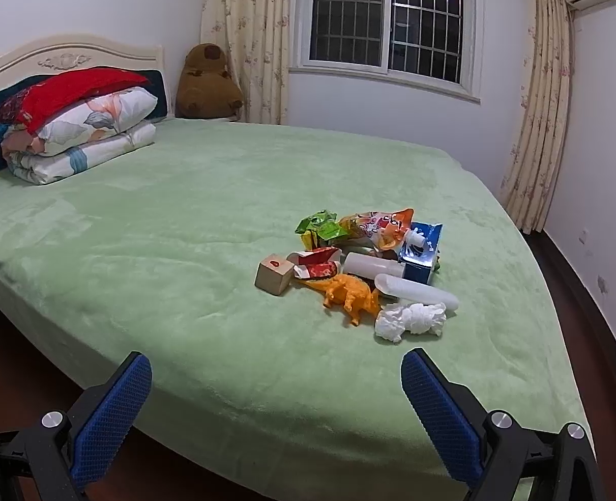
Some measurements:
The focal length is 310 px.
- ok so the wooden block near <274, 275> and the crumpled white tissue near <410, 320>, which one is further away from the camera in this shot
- The wooden block, it's more distant.
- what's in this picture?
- A bedroom with a green-covered bed holding a small pile of wrappers, a toy and other odds and ends, with two gripper fingers in the foreground.
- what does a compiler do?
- It translates source code into a lower-level form, such as machine code.
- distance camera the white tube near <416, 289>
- I'd say 34.6 cm.
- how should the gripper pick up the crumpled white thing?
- Gently, with a light pinch
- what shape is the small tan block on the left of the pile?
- It's roughly a cube.
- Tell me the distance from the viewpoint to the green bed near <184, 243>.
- Roughly 49.2 cm from the viewpoint.
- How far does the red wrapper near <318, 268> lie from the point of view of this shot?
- It's 42.2 cm away.
